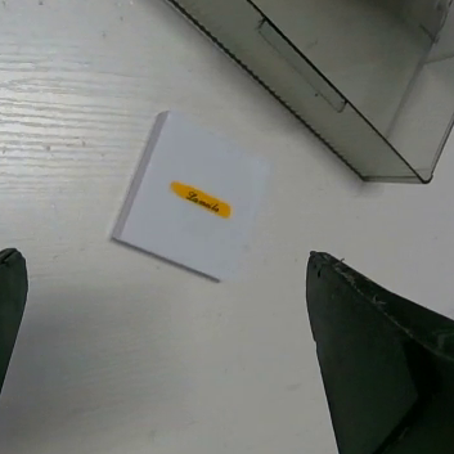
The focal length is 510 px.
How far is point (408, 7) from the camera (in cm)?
37.5
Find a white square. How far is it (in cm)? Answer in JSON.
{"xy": [193, 201], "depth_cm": 29.4}
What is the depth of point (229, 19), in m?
0.270
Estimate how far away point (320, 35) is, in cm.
33.8
